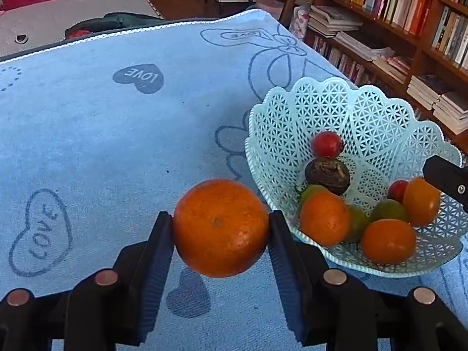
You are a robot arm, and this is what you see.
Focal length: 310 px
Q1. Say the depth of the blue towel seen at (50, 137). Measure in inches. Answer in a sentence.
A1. Looking through the camera, the blue towel seen at (50, 137) is about 11.1 inches away.

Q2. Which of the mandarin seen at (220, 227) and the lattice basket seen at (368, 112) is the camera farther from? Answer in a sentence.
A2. In terms of distance to the camera, between the mandarin seen at (220, 227) and the lattice basket seen at (368, 112) the larger belongs to the lattice basket.

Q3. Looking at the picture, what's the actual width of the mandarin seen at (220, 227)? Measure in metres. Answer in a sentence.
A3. The mandarin seen at (220, 227) is roughly 0.035 metres across.

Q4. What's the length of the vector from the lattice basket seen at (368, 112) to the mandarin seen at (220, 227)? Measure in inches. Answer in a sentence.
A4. The distance from the lattice basket seen at (368, 112) to the mandarin seen at (220, 227) is 10.2 inches.

